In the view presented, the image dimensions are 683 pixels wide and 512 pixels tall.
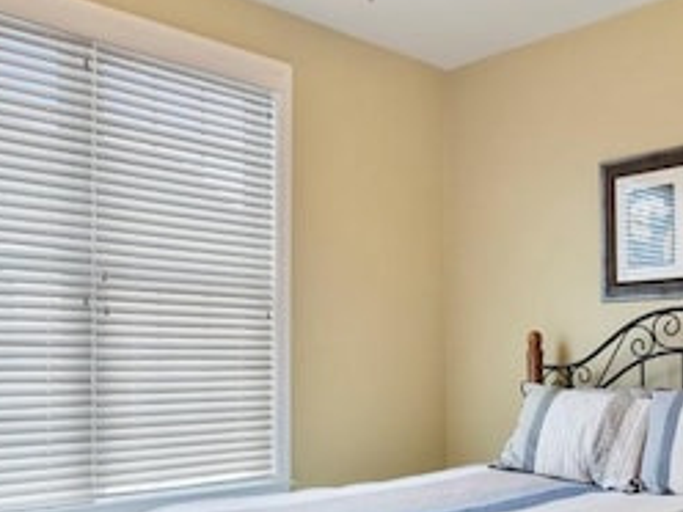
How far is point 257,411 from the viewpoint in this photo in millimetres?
3750

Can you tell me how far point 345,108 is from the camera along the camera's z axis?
13.8 feet

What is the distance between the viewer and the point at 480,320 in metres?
4.29

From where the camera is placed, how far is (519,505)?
250 centimetres

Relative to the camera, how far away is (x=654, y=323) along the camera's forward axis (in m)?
3.47

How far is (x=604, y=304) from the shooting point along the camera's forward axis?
3.69 meters

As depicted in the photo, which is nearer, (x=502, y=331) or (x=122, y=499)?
(x=122, y=499)

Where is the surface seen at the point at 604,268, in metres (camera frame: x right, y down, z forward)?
(1.20, 0.06, 3.69)

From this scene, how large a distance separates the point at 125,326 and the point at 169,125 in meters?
0.84

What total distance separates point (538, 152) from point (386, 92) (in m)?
0.85

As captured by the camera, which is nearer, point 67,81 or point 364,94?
point 67,81

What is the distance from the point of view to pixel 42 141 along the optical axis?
3.28 m

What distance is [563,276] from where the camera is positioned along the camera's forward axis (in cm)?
390

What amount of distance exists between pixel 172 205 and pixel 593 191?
185cm

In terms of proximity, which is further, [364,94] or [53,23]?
[364,94]

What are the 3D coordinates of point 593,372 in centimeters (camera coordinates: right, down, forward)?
(116, 54, 370)

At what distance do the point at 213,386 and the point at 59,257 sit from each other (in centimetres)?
81

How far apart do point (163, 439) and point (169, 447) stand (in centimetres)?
4

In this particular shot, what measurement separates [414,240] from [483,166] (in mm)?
526

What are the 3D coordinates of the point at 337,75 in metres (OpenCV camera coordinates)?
(0.01, -0.84, 4.19)

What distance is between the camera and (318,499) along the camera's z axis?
253 centimetres
